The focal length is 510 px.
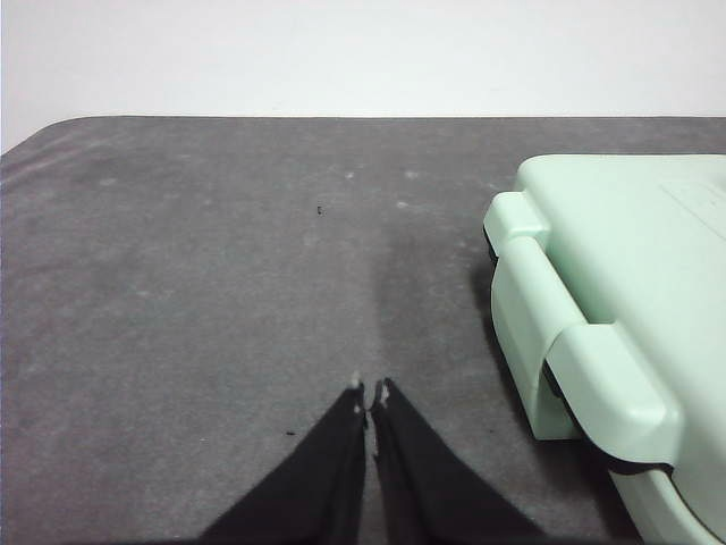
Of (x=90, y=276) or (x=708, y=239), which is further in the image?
(x=90, y=276)

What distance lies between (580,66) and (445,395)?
1.863ft

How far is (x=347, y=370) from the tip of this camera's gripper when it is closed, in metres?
0.169

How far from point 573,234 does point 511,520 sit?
0.689ft

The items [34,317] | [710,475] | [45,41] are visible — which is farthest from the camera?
[45,41]

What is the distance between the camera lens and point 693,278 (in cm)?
21.6

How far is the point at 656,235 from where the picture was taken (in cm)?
24.6

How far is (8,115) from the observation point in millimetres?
665

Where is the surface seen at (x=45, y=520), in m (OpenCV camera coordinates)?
(-0.135, 0.103, 0.214)

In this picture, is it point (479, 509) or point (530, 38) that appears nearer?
point (479, 509)

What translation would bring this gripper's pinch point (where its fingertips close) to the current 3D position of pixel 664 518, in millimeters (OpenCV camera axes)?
(97, 52, 49)

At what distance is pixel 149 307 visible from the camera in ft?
1.103

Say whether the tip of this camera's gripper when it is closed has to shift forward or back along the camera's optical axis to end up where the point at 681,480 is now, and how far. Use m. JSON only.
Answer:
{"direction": "forward", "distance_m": 0.044}

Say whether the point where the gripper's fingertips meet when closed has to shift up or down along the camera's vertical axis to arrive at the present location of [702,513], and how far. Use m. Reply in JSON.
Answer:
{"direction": "down", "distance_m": 0.044}

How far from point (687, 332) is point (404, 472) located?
0.152 m

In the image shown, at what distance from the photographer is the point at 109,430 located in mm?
253

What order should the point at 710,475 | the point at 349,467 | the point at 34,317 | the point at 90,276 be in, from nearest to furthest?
1. the point at 349,467
2. the point at 710,475
3. the point at 34,317
4. the point at 90,276

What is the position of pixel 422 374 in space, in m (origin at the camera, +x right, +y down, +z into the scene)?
(0.029, 0.057, 0.289)

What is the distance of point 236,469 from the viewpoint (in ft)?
0.774

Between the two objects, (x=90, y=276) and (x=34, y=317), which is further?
(x=90, y=276)

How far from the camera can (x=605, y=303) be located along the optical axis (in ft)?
0.704

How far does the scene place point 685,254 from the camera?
0.758 feet

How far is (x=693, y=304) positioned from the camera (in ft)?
0.660

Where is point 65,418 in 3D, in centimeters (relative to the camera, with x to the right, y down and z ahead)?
(-15.3, 7.3, 25.9)

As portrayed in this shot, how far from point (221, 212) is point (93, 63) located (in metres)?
0.351

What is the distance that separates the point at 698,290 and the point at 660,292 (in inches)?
0.63

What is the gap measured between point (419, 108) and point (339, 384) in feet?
1.651
